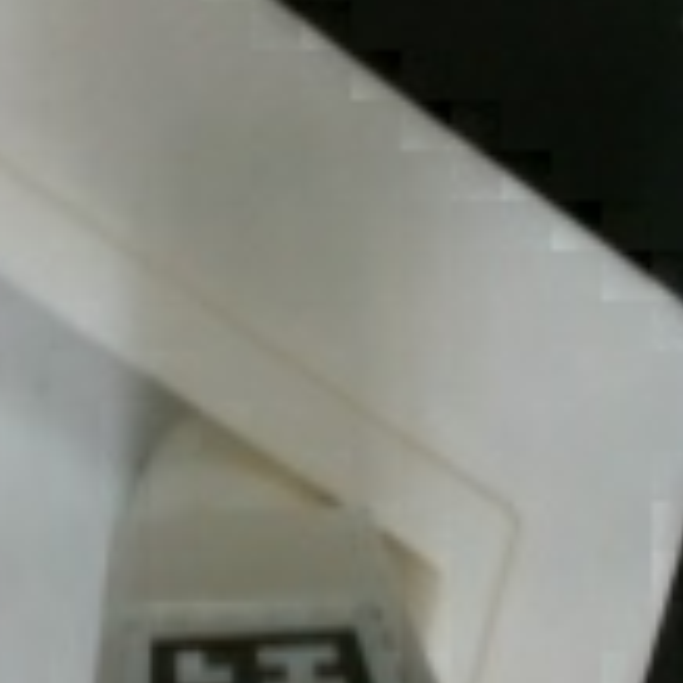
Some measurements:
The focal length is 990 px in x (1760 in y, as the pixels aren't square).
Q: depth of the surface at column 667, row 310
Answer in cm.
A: 12.6 centimeters
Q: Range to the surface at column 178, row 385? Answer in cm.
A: 11.4 centimeters
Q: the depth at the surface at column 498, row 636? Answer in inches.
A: 5.0 inches
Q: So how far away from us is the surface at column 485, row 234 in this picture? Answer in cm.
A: 11.9 centimeters
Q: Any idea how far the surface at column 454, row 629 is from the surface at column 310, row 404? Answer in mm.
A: 25 millimeters
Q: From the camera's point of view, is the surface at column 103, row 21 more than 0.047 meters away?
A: yes
